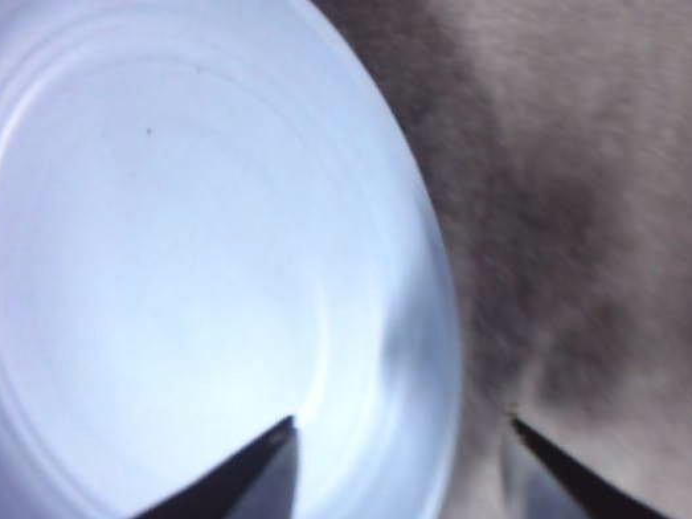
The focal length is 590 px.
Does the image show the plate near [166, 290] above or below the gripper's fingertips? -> Above.
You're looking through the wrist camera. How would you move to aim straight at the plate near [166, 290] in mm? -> Left by 70 mm / up by 15 mm.
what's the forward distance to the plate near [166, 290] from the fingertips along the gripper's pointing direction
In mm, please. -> ~63 mm.
